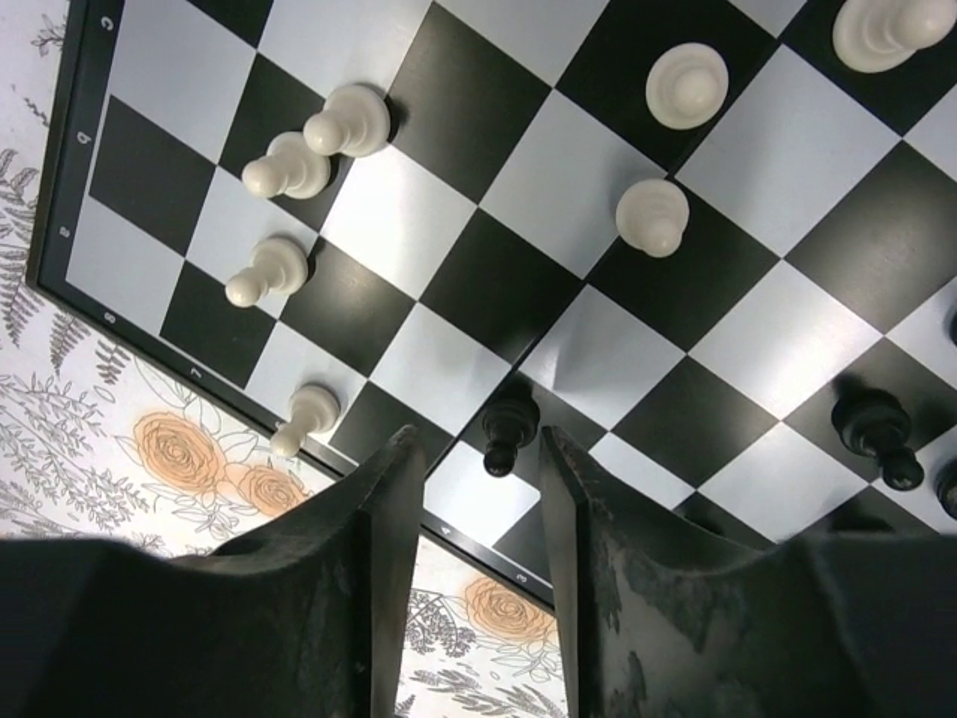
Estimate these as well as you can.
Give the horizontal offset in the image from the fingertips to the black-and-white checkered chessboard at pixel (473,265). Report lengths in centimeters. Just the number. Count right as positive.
-0.1
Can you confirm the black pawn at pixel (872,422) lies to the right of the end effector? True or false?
true
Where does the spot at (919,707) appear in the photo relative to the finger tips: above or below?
below
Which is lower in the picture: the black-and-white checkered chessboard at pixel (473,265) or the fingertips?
the fingertips
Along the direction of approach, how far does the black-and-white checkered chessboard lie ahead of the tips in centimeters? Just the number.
3.6
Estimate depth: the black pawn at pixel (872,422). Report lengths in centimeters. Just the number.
14.3
